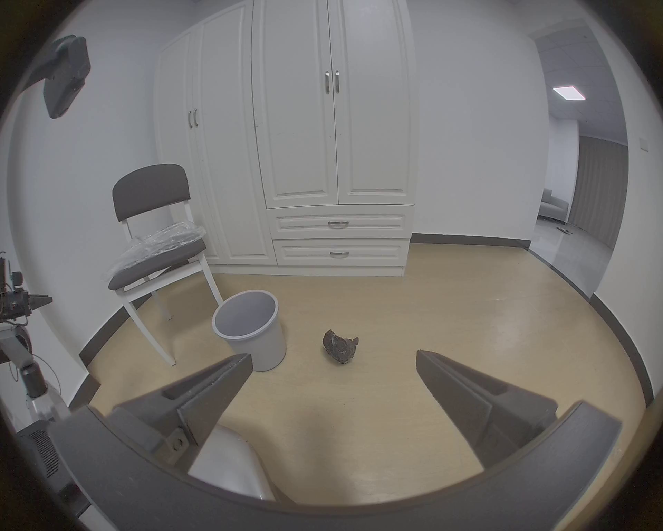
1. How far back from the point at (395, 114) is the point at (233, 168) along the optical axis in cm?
19.1
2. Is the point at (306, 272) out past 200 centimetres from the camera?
no
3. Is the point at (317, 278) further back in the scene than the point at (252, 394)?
yes
